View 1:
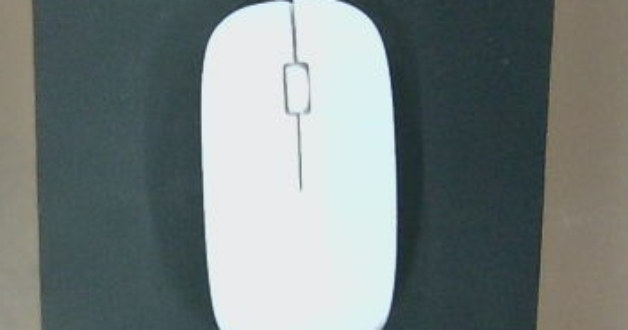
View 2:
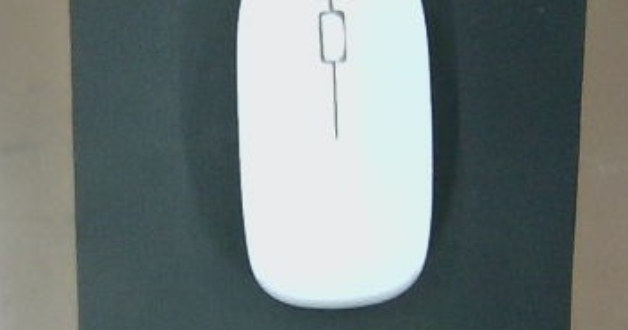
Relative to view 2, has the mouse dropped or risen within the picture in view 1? Dropped
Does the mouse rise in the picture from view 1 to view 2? Yes
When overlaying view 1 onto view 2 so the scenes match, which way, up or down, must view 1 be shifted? Up
